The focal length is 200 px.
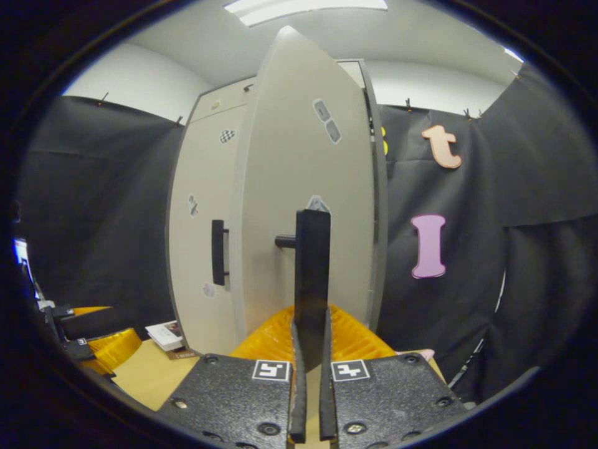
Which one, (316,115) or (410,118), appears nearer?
(316,115)

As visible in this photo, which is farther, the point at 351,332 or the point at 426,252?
the point at 426,252

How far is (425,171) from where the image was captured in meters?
0.609

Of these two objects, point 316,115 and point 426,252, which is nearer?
point 316,115

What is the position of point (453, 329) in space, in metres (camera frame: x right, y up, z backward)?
(0.650, -0.504, -0.537)

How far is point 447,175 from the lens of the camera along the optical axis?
0.593 meters

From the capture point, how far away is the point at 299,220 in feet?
0.373

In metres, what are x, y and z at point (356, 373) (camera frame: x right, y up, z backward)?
(0.020, -0.061, -0.051)

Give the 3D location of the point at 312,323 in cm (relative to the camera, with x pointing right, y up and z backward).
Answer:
(0.8, -7.0, -11.0)

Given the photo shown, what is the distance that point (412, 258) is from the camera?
23.71 inches

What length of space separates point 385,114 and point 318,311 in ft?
2.790

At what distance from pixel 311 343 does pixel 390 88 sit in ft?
3.865

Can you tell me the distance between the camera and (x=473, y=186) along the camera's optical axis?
56.1cm

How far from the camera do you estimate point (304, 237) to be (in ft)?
0.367

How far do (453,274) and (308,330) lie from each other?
2.434ft

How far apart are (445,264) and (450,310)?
0.754ft

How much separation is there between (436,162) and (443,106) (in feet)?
1.570

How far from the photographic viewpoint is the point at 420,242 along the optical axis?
602mm

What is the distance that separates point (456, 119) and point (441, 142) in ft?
0.750

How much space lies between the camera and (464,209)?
1.854ft

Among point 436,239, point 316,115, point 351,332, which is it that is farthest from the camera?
point 436,239

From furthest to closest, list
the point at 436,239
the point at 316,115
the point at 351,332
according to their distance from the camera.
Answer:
the point at 436,239 → the point at 316,115 → the point at 351,332

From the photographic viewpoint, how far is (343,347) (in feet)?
0.261
